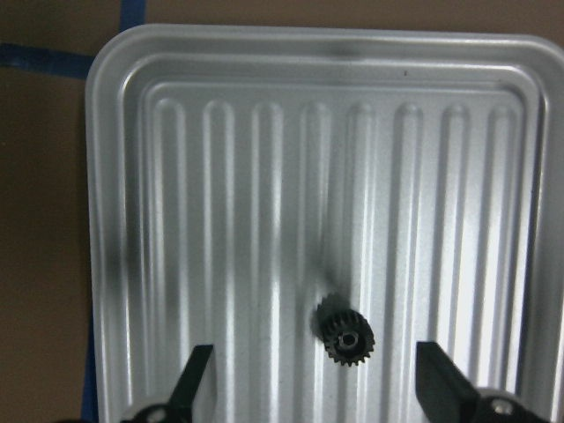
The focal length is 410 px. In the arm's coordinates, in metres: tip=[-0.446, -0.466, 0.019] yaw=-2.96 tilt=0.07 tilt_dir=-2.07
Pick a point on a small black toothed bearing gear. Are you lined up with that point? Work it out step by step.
Small black toothed bearing gear: pixel (347, 335)
Where the gripper would land: (307, 335)
Error right in the image ≈ 0.017 m
Error up in the image ≈ 0.003 m
Image right, in the arm's axes = (cos(yaw), sin(yaw)) = (cos(-2.96), sin(-2.96)) = (-0.984, -0.181)
Image up, in the arm's axes = (-sin(yaw), cos(yaw)) = (0.181, -0.984)
Move = error right × image right + error up × image up = 0.017 × (-0.984, -0.181) + 0.003 × (0.181, -0.984) = (-0.016, -0.006) m
New position = tip + move = (-0.446, -0.466) + (-0.016, -0.006) = (-0.462, -0.472) m
Length of the move = √((-0.016)² + (-0.006)²) = 0.017 m
Lined up (within 0.02 m)? 0.017 < 0.02, so yes
